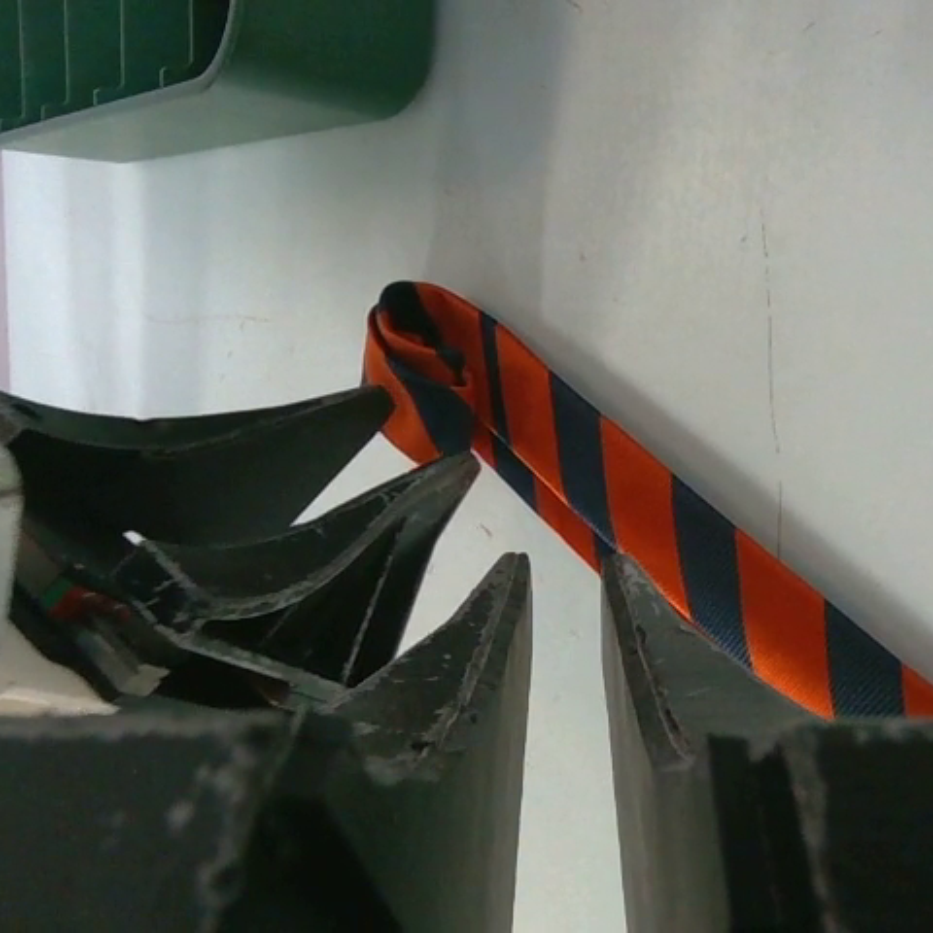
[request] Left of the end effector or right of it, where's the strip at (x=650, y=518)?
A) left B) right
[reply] B)
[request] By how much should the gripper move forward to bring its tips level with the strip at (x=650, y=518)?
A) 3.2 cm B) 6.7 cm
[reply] B)
